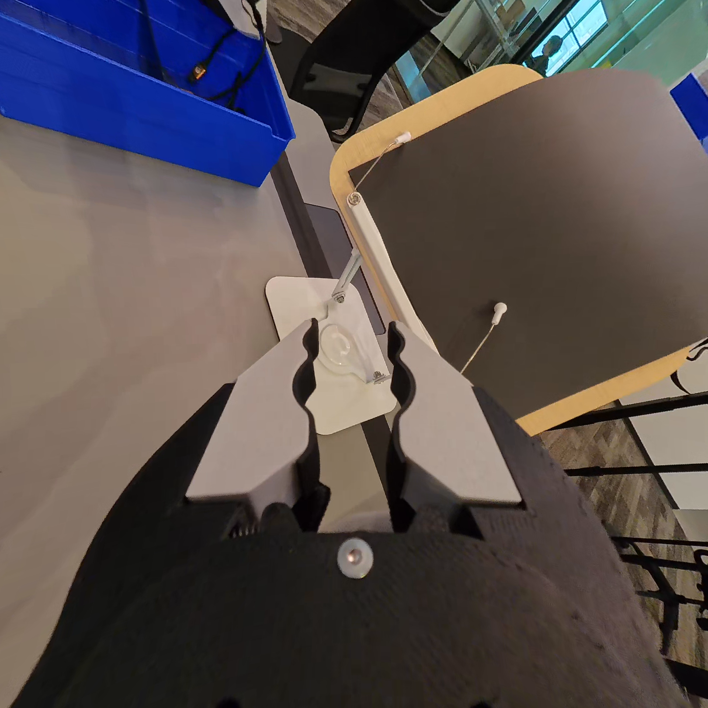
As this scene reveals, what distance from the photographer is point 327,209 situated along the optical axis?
21.38 inches

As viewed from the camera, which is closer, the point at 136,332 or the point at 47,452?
the point at 47,452

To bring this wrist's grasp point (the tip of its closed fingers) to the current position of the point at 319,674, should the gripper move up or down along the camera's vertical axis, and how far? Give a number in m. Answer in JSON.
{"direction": "down", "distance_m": 0.056}

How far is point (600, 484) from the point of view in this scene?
8.284 ft

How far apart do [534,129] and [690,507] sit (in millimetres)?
4931

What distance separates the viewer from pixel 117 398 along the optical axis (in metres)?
0.267

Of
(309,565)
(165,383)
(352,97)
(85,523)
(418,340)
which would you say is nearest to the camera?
(309,565)

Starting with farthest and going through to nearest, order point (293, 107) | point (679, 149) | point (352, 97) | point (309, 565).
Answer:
point (352, 97) → point (293, 107) → point (679, 149) → point (309, 565)

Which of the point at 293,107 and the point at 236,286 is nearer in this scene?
the point at 236,286

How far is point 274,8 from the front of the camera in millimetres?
2217

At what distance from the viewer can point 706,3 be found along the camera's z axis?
3261mm

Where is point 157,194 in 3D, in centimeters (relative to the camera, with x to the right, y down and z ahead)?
(-23.9, -19.4, 36.1)

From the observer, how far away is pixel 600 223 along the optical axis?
0.282 meters

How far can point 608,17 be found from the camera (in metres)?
3.816

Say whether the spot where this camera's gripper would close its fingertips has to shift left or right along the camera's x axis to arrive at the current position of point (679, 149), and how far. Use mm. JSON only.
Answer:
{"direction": "right", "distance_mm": 362}

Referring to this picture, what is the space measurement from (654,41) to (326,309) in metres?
6.163

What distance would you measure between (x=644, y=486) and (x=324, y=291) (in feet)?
14.318

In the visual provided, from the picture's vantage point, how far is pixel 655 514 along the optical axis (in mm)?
3013

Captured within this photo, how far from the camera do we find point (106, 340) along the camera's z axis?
0.910ft

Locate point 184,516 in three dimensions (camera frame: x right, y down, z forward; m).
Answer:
(-0.033, 0.032, 0.059)

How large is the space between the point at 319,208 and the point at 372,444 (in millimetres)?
414

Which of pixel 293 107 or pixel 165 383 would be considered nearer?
pixel 165 383

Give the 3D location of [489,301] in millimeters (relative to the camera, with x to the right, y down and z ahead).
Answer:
(127, -49, 277)

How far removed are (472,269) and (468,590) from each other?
27.8cm

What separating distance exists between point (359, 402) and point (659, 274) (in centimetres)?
34.2

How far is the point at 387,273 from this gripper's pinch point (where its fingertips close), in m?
0.134

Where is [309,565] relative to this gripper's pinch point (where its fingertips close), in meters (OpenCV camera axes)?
(-0.007, 0.050, -0.104)
